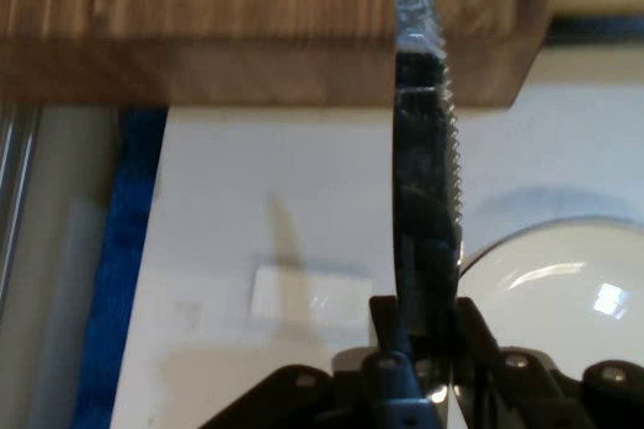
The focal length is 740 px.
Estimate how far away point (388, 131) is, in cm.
47.0
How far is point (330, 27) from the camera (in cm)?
34.3
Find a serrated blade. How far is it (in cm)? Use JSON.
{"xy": [426, 192], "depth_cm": 16.8}
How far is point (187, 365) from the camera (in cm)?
47.8
